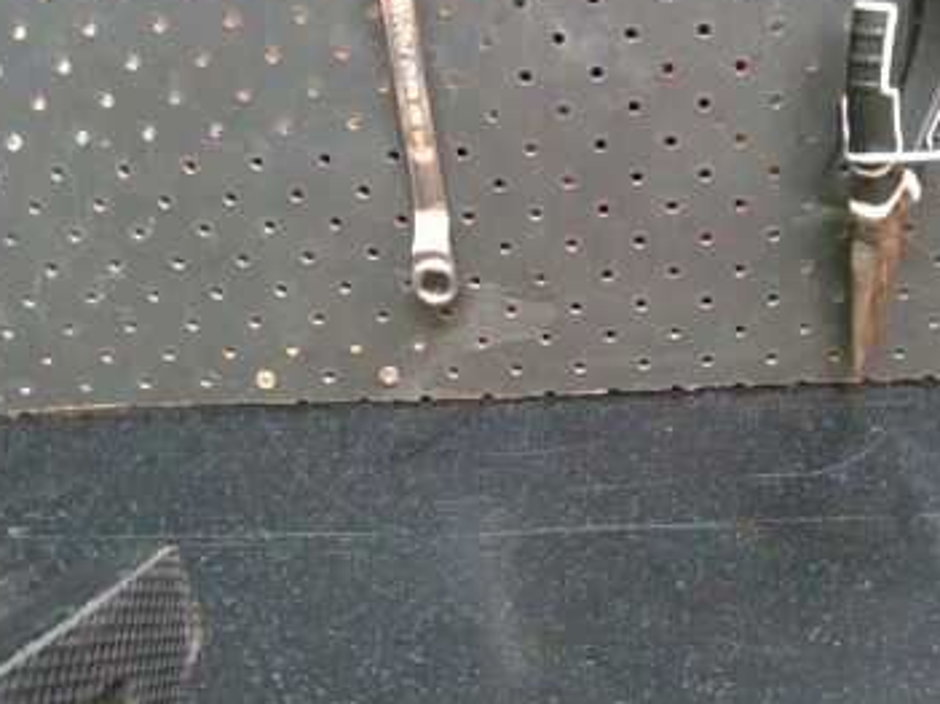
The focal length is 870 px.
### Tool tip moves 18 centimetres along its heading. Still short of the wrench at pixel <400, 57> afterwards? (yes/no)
Yes.

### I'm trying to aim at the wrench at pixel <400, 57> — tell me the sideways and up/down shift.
Left 8 centimetres and up 1 centimetre.

